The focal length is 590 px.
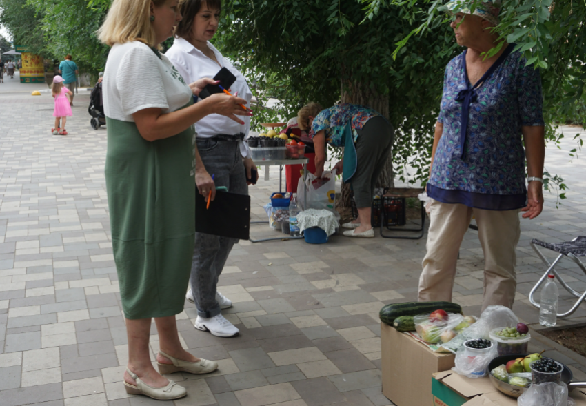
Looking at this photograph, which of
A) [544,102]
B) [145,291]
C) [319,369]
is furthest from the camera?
[544,102]

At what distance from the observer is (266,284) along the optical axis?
464 cm

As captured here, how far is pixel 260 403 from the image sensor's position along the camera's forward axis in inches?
114

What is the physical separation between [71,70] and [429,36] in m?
19.6

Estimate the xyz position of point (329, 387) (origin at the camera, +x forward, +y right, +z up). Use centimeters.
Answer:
(305, 19, -96)

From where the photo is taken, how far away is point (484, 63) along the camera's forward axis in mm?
2980

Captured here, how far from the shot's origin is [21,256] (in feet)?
17.4

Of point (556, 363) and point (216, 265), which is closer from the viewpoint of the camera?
point (556, 363)

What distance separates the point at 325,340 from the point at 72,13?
15.0 m

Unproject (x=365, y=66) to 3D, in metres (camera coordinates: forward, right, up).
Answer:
(5.65, 0.70, 1.31)

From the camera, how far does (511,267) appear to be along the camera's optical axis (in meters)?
3.12

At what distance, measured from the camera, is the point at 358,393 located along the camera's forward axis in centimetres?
300

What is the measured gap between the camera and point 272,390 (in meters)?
3.01

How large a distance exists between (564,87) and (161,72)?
7.51 feet

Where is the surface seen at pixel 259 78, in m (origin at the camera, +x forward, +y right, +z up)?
(7.76, -0.44, 1.64)

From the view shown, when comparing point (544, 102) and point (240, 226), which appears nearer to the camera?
point (240, 226)

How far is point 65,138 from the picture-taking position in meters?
14.2

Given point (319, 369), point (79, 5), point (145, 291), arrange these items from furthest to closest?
point (79, 5) → point (319, 369) → point (145, 291)

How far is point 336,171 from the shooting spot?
667cm

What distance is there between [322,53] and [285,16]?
67cm

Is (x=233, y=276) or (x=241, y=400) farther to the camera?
(x=233, y=276)

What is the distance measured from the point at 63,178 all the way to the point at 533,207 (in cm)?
784

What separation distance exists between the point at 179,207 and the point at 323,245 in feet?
10.5
